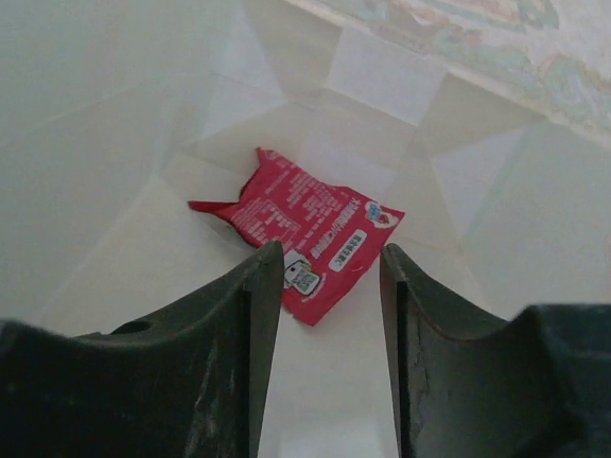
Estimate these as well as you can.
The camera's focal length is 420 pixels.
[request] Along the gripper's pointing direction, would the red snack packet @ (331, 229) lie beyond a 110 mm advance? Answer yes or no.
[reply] no
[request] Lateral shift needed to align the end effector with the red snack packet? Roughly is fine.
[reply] left: 6 mm
